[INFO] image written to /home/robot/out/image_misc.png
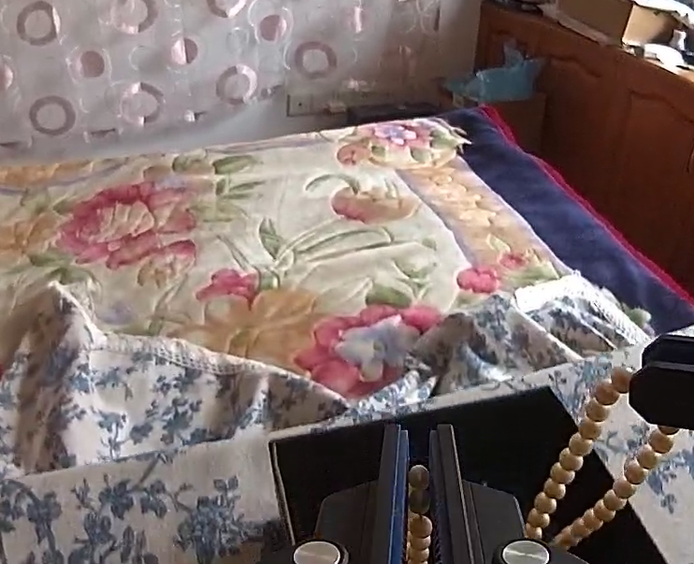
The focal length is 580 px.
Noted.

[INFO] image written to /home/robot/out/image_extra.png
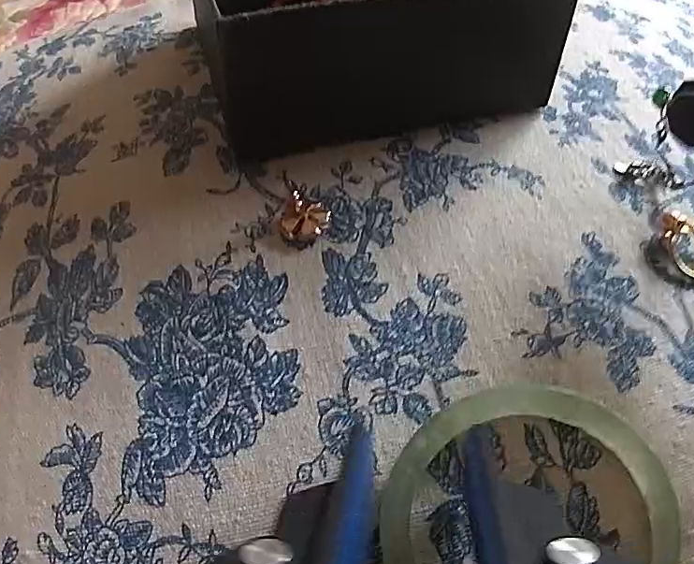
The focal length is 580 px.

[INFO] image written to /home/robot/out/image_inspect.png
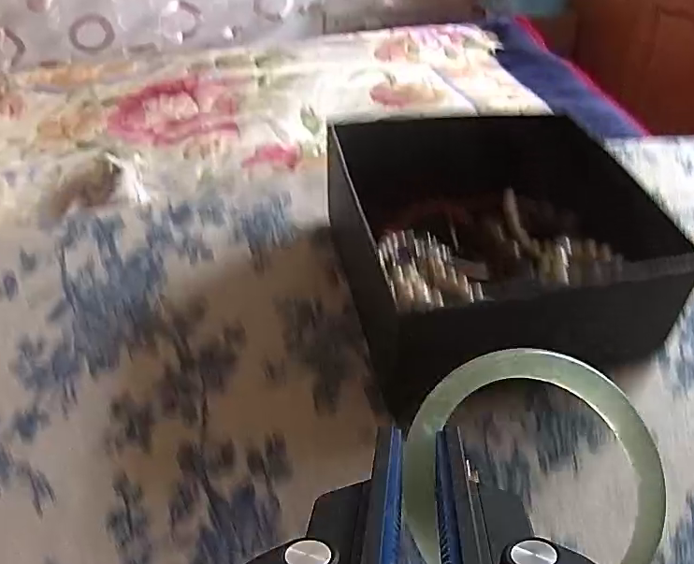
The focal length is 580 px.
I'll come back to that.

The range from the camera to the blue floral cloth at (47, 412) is 20.9cm.
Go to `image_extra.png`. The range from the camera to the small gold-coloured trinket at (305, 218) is 17.4cm.
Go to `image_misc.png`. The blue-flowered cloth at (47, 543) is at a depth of 22.9cm.
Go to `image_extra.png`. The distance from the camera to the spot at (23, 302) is 16.0cm.
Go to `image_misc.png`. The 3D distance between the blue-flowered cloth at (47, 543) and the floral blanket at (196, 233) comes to 79.5cm.
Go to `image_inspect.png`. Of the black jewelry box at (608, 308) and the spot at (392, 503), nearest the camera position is the spot at (392, 503).
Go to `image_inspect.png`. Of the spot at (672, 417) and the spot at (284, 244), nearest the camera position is the spot at (672, 417).
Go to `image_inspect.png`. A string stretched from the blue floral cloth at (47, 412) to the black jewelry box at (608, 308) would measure 22.2cm.
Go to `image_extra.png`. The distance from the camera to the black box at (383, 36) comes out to 17.0cm.
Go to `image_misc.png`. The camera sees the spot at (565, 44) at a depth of 165.2cm.
